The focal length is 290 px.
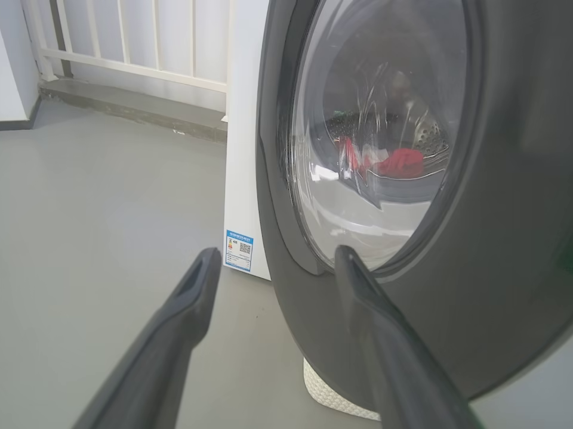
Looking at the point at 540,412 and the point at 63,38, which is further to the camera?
the point at 63,38

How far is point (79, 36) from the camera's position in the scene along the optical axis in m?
1.21

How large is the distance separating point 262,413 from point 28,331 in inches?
17.08

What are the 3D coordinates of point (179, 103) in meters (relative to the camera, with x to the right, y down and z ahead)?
(-0.484, -0.502, 1.322)

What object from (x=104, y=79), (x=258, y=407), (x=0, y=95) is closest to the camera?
(x=258, y=407)

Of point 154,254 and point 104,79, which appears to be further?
point 104,79

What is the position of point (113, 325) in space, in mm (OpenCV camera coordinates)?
(-323, 207, 516)

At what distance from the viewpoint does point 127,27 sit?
1157 millimetres

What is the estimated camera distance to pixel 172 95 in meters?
1.31

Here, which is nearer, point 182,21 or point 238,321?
point 238,321

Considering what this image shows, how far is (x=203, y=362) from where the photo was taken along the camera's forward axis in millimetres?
500

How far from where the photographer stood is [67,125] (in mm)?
1128

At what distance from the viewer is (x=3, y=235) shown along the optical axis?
0.63m

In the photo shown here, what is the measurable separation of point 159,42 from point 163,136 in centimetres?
37.3

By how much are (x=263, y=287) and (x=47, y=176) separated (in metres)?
0.74

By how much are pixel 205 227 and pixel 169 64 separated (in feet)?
2.65

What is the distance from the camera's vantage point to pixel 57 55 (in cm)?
124.8

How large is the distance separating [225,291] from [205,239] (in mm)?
177

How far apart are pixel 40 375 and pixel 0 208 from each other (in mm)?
517

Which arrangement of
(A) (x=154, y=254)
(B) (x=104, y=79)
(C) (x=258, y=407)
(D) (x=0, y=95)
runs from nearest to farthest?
(C) (x=258, y=407) → (A) (x=154, y=254) → (D) (x=0, y=95) → (B) (x=104, y=79)

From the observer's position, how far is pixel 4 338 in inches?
17.75

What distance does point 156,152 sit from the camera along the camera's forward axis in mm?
1077

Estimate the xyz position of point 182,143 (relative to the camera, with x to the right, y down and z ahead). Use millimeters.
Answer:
(-418, -284, 1171)
